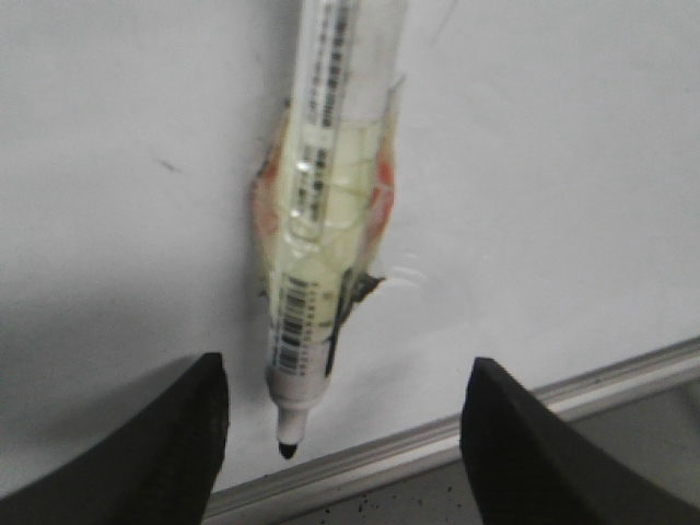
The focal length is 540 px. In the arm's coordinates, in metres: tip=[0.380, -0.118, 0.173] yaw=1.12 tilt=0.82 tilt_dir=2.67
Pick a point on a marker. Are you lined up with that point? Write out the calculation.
Marker: pixel (318, 218)
Spot straight below the gripper: (339, 425)
Gap right in the picture: about -0.008 m
Gap up in the picture: about 0.023 m
Picture right, in the arm's axes = (cos(yaw), sin(yaw)) = (cos(1.12), sin(1.12)) = (0.436, 0.900)
Picture up, in the arm's axes = (-sin(yaw), cos(yaw)) = (-0.900, 0.436)
Move = gap right * picture right + gap up * picture up = -0.008 * (0.436, 0.900) + 0.023 * (-0.900, 0.436) = (-0.024, 0.003) m
Target = tip + move = (0.380, -0.118) + (-0.024, 0.003) = (0.356, -0.115) m
Length of the move = sqrt((-0.024)^2 + 0.003^2) = 0.024 m
Lined up (within 0.02 m)? 0.024 >= 0.02, so no
